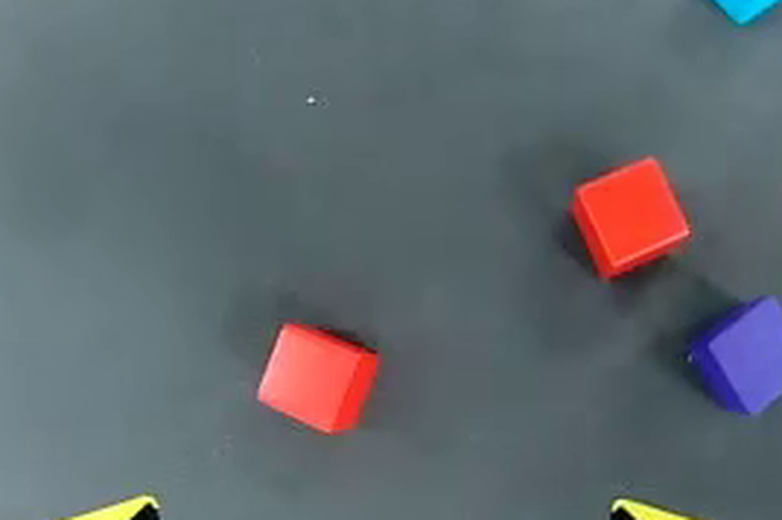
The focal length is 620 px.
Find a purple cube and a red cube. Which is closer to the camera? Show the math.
Purple cube: pixel (751, 357), depth ≈ 17.5 cm
Red cube: pixel (316, 381), depth ≈ 20.9 cm
Depths: 17.5 < 20.9
Closer to the camera: purple cube
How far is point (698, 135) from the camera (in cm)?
21.7
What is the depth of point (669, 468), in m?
0.204
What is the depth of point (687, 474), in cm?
20.2
